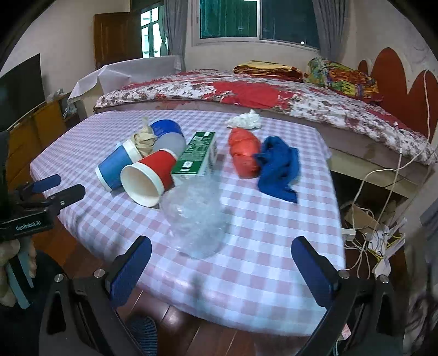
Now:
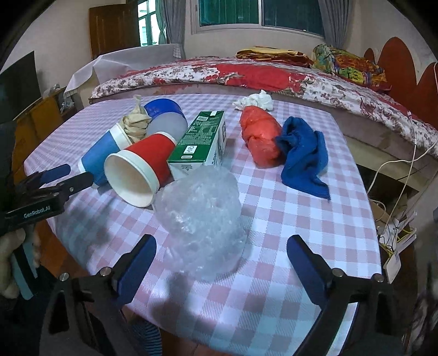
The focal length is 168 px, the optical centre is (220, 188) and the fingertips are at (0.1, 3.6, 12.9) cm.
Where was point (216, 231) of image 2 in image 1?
[203, 220]
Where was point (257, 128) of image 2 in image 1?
[240, 147]
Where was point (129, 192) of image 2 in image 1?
[139, 195]
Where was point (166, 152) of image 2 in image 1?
[169, 165]
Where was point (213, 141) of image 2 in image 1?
[204, 158]
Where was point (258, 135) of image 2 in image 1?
[240, 152]
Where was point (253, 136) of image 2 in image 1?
[236, 153]
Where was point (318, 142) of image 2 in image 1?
[291, 157]
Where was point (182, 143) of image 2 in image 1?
[182, 159]
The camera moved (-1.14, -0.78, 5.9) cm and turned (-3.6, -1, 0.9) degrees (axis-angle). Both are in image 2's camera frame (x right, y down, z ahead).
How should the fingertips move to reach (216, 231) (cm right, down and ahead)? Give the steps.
In image 1: (203, 220)
Lens distortion: small
Without the rotation = (203, 220) rotated by (3.6, 1, -0.9) degrees = (207, 209)
Shift in y = 209 − 231 = -22 px
Pixels from centre = 209 − 188 = 21 px
Depth = (focal length × move down − pixels from centre × move ahead) ÷ shift = (168 × (-0.78) − 21 × 5.9) ÷ (-22) = (-131.04 − 123.9) ÷ (-22) = -254.94 ÷ (-22) = 11.6 cm
Right of the camera = (x − centre x) × depth ÷ focal length = (216 − 220) × 11.6 ÷ 168 = -0.3 cm
Down from the camera = (y − centre y) × depth ÷ focal length = (231 − 188) × 11.6 ÷ 168 = 3.0 cm
From the fingertips = (right, down, depth) − fingertips = (-0.3, 3.0, 11.6) − (0.1, 3.6, 12.9) = (-0.4, -0.6, -1.3) cm
Between the fingers? yes
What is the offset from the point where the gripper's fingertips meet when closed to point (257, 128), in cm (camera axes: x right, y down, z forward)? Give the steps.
In image 1: (240, 147)
Lens distortion: too large to triangulate
Estimated depth ≈ 20.2 cm
Right of the camera ≈ 4.6 cm
Down from the camera ≈ -7.7 cm
From the fingertips = (right, down, depth) − fingertips = (4.6, -7.7, 20.2) − (0.1, 3.6, 12.9) = (4.5, -11.3, 7.3) cm
Between the fingers? no
